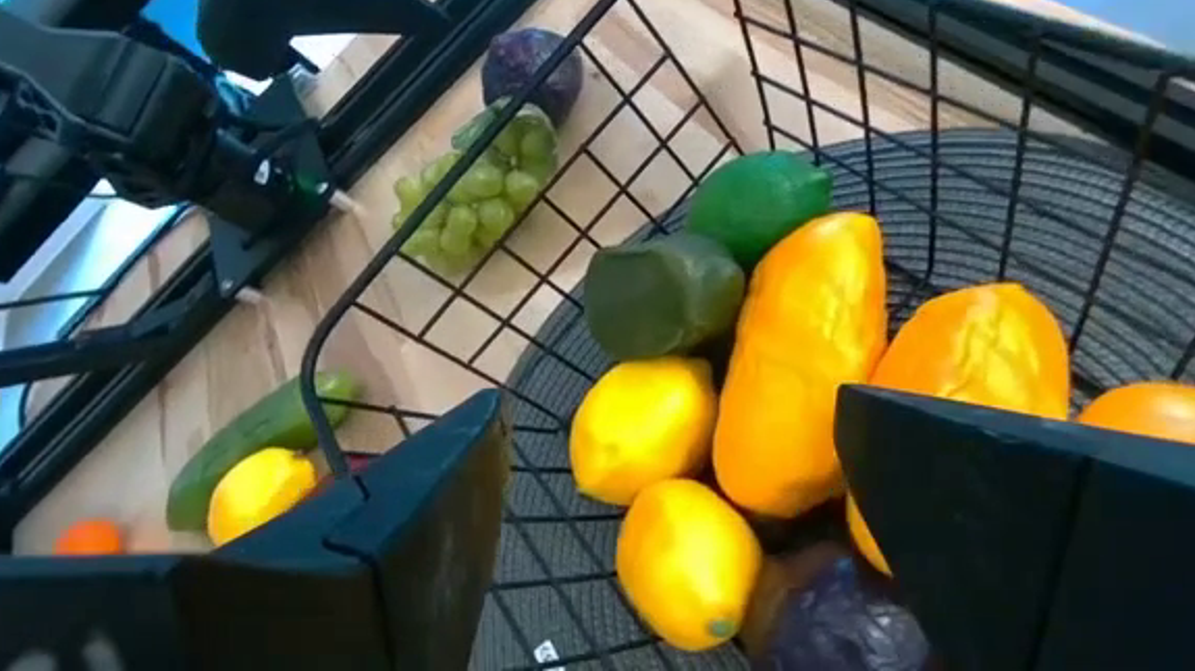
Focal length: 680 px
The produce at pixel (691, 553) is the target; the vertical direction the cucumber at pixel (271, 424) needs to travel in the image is down.
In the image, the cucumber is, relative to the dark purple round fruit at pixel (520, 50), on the left.
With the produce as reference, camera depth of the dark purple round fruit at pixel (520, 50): farther.
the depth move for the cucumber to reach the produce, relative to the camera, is closer
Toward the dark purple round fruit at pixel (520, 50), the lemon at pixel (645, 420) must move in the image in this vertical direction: up.
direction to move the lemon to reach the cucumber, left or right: left
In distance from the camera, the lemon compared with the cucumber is closer.
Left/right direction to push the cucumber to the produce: right.
